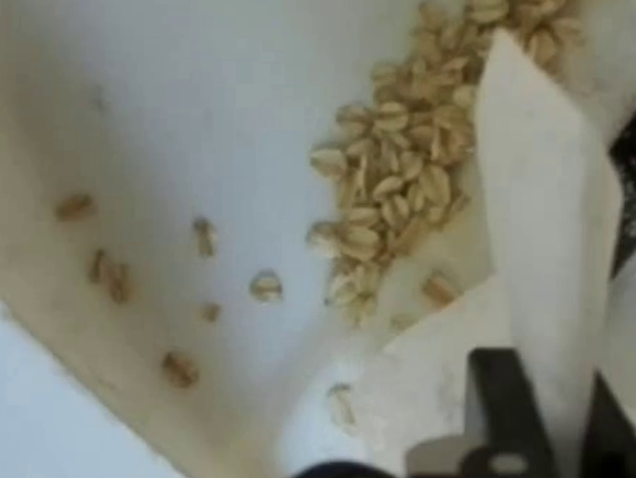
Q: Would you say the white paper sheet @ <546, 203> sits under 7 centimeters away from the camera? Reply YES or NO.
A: NO.
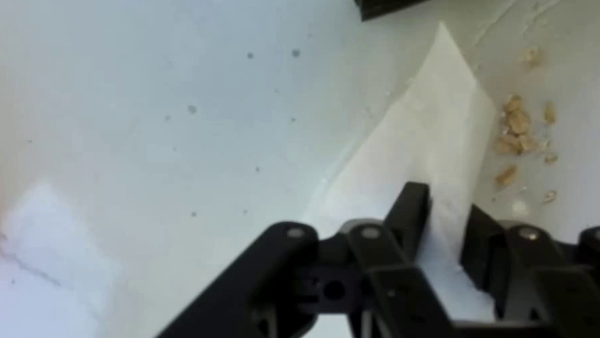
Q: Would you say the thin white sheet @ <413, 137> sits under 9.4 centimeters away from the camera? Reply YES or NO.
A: NO.
